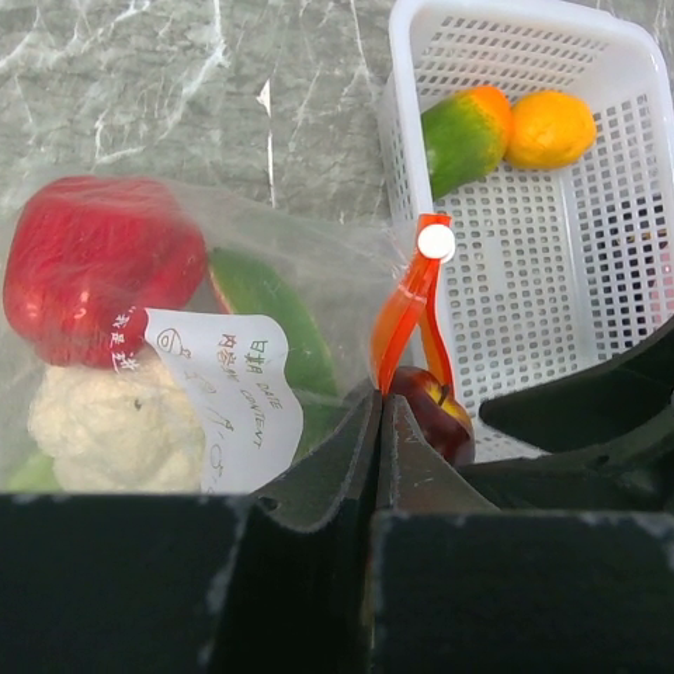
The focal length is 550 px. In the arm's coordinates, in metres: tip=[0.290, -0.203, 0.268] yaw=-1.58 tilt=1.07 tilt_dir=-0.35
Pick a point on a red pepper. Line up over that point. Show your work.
Red pepper: at (103, 268)
Where the gripper would land: (203, 395)
Gap right in the picture ≈ -0.066 m
Gap up in the picture ≈ 0.059 m
Picture right, in the arm's axes = (cos(yaw), sin(yaw)) = (cos(-1.58), sin(-1.58)) = (-0.009, -1.000)
Picture up, in the arm's axes = (-sin(yaw), cos(yaw)) = (1.000, -0.009)
Move = gap right × picture right + gap up × picture up = -0.066 × (-0.009, -1.000) + 0.059 × (1.000, -0.009) = (0.060, 0.065) m
New position = tip + move = (0.290, -0.203) + (0.060, 0.065) = (0.350, -0.138) m
Length of the move = √(0.060² + 0.065²) = 0.088 m
Lined up to begin with (within 0.02 m)? 0.088 ≥ 0.02, so no
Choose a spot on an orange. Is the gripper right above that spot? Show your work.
Orange: at (551, 127)
Where the gripper would land: (203, 395)
Gap right in the picture ≈ 0.248 m
Gap up in the picture ≈ 0.220 m
Picture right, in the arm's axes = (cos(yaw), sin(yaw)) = (cos(-1.58), sin(-1.58)) = (-0.009, -1.000)
Picture up, in the arm's axes = (-sin(yaw), cos(yaw)) = (1.000, -0.009)
Move = gap right × picture right + gap up × picture up = 0.248 × (-0.009, -1.000) + 0.220 × (1.000, -0.009) = (0.218, -0.250) m
New position = tip + move = (0.290, -0.203) + (0.218, -0.250) = (0.508, -0.453) m
Length of the move = √(0.218² + (-0.250)²) = 0.332 m
Lined up (within 0.02 m)? 0.332 ≥ 0.02, so no
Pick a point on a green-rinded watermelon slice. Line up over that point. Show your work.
Green-rinded watermelon slice: at (291, 306)
Where the gripper would land: (203, 395)
Gap right in the picture ≈ 0.023 m
Gap up in the picture ≈ 0.047 m
Picture right, in the arm's axes = (cos(yaw), sin(yaw)) = (cos(-1.58), sin(-1.58)) = (-0.009, -1.000)
Picture up, in the arm's axes = (-sin(yaw), cos(yaw)) = (1.000, -0.009)
Move = gap right × picture right + gap up × picture up = 0.023 × (-0.009, -1.000) + 0.047 × (1.000, -0.009) = (0.047, -0.023) m
New position = tip + move = (0.290, -0.203) + (0.047, -0.023) = (0.337, -0.226) m
Length of the move = √(0.047² + (-0.023)²) = 0.052 m
Lined up to begin with (within 0.02 m)? 0.052 ≥ 0.02, so no
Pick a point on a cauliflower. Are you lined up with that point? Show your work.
Cauliflower: at (108, 423)
Where the gripper would land: (203, 395)
Gap right in the picture ≈ -0.059 m
Gap up in the picture ≈ -0.014 m
Picture right, in the arm's axes = (cos(yaw), sin(yaw)) = (cos(-1.58), sin(-1.58)) = (-0.009, -1.000)
Picture up, in the arm's axes = (-sin(yaw), cos(yaw)) = (1.000, -0.009)
Move = gap right × picture right + gap up × picture up = -0.059 × (-0.009, -1.000) + (-0.014) × (1.000, -0.009) = (-0.013, 0.059) m
New position = tip + move = (0.290, -0.203) + (-0.013, 0.059) = (0.277, -0.144) m
Length of the move = √((-0.013)² + 0.059²) = 0.060 m
Lined up (within 0.02 m)? 0.060 ≥ 0.02, so no
